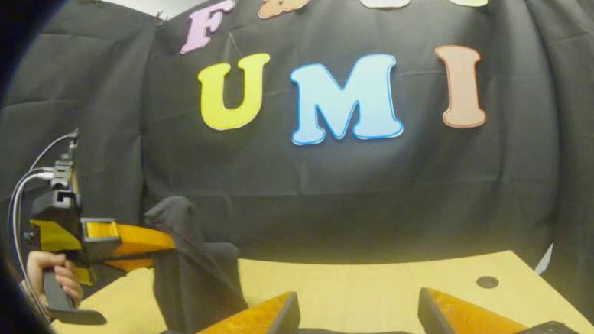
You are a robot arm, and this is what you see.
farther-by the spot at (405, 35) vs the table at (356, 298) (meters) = 0.248
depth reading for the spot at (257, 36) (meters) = 0.931
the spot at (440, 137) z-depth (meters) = 0.667
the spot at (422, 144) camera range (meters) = 0.679
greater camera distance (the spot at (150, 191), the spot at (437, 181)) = spot at (150, 191)
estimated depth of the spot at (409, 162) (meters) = 0.695
